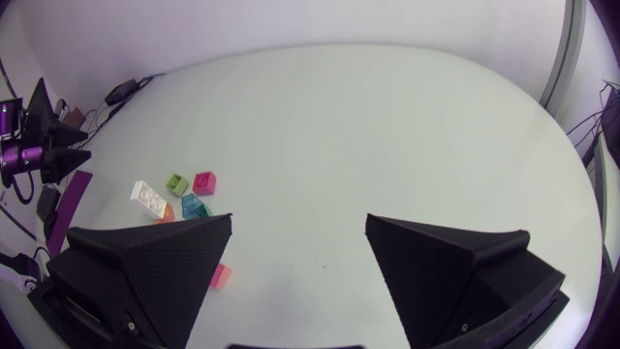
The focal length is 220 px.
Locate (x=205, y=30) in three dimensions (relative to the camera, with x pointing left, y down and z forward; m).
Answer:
(0.347, -0.480, 0.639)

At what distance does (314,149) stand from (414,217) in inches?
7.19

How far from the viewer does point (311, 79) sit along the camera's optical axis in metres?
0.490

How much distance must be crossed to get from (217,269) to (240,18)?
2.332ft

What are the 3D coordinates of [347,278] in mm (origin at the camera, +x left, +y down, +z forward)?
(-51, 130, 221)

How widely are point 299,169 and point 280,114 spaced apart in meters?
0.144

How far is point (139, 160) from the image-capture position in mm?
440

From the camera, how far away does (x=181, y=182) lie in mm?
336

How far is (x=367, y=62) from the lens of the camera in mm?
502

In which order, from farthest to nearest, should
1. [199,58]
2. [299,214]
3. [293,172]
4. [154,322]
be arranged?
[199,58], [293,172], [299,214], [154,322]

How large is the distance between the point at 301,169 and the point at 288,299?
0.185 meters

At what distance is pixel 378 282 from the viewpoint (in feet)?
0.691

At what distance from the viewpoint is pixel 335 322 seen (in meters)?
0.192

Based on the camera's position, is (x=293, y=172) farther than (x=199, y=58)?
No

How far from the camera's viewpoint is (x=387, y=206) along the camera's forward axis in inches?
10.50

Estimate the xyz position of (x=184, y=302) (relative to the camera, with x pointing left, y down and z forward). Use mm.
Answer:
(45, 53, 63)

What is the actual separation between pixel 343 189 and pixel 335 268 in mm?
107

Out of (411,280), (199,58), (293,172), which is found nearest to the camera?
(411,280)

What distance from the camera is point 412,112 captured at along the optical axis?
0.361 metres

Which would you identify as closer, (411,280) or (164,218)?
(411,280)

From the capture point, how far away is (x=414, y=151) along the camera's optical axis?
1.016 ft

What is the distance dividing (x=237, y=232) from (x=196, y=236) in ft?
0.724

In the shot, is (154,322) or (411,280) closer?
(154,322)
